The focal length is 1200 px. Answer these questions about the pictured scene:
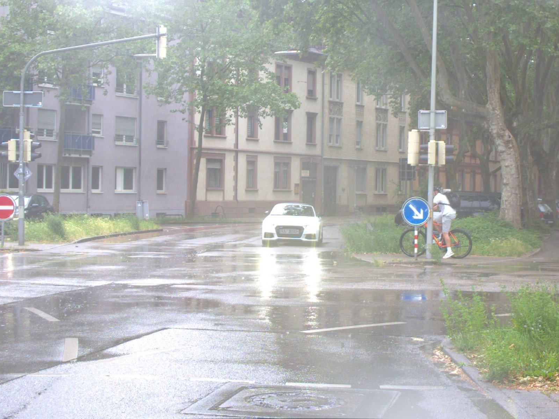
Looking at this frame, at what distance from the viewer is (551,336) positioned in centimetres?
1040

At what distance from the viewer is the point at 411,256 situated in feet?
90.4

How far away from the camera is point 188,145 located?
7208cm

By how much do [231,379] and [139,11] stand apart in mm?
47485

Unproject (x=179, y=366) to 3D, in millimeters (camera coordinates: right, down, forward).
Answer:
(-830, 1299, 9938)

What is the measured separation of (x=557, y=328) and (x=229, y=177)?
2582 inches

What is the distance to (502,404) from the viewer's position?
874 centimetres

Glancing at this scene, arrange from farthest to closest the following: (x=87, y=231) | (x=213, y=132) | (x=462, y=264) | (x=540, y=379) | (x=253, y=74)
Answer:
(x=213, y=132) → (x=253, y=74) → (x=87, y=231) → (x=462, y=264) → (x=540, y=379)

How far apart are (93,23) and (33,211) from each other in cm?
2177

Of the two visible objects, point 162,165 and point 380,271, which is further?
point 162,165

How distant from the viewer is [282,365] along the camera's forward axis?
10238 millimetres

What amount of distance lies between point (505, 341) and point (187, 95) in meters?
55.7

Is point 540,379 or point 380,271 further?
point 380,271

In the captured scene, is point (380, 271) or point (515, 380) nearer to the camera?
point (515, 380)

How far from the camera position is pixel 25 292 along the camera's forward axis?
2996 cm

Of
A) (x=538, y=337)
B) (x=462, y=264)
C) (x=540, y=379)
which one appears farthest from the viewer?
(x=462, y=264)

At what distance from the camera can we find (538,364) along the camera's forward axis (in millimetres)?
9674

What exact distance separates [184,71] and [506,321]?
5321cm

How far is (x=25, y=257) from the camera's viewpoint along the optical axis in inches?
1180

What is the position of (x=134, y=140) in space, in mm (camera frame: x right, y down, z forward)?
(-8225, -3890, 67807)

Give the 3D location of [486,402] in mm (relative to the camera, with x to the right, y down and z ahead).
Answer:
(1522, 1411, 8798)

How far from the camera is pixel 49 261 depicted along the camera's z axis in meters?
30.0

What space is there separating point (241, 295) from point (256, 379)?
270 inches
